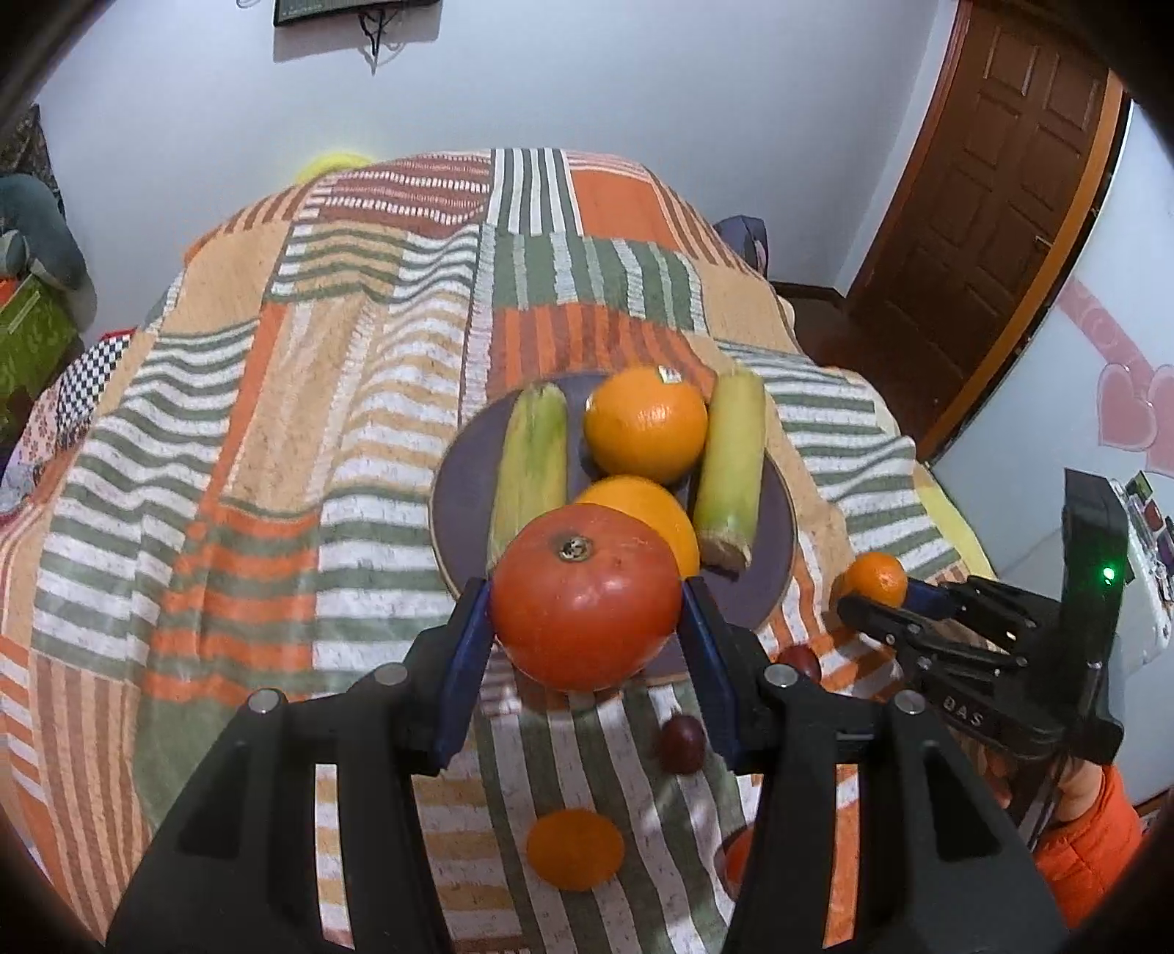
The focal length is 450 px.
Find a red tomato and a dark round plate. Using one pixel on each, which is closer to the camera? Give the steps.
Red tomato: pixel (585, 597), depth ≈ 9.7 cm
Dark round plate: pixel (462, 488), depth ≈ 22.6 cm
Comparison: 9.7 < 22.6
Closer to the camera: red tomato
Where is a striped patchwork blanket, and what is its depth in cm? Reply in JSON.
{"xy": [230, 534], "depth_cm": 18.5}
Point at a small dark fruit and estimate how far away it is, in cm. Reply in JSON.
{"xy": [682, 737], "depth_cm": 15.5}
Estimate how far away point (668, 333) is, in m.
0.377
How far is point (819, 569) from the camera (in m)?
0.225
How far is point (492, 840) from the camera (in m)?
0.128
